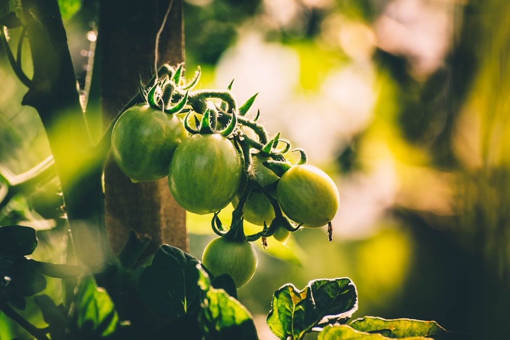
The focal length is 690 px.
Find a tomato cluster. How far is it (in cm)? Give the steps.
Position in the image: (221, 168)
Opposite edges: (135, 104), (330, 239)
Span in pixels = √((330 − 135)² + (239 − 104)²) = 237 px
Actual span ≈ 11.7 cm
Distance = focal length × actual span / span in pixels = 690 × 11.7 / 237 = 34.1 cm
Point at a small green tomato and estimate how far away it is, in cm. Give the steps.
Position in the image: (230, 259)
Opposite edges: (203, 250), (256, 268)
Span in pixels = √((256 − 203)² + (268 − 250)²) = 56 px
Actual span ≈ 2.8 cm
Distance = focal length × actual span / span in pixels = 690 × 2.8 / 56 = 34.5 cm
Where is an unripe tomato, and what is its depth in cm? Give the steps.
Position in the image: (205, 173)
Opposite edges: (195, 213), (215, 133)
Span in pixels = √((215 − 195)² + (213 − 133)²) = 82 px
Actual span ≈ 3.9 cm
Distance = focal length × actual span / span in pixels = 690 × 3.9 / 82 = 32.8 cm
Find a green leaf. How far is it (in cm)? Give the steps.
Position in the image: (171, 283)
Opposite edges: (168, 245), (172, 319)
Span in pixels = √((172 − 168)² + (319 − 245)²) = 74 px
Actual span ≈ 3.4 cm
Distance = focal length × actual span / span in pixels = 690 × 3.4 / 74 = 31.7 cm
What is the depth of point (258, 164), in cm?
35.3
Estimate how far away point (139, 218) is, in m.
0.398
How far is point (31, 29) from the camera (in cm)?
34.8
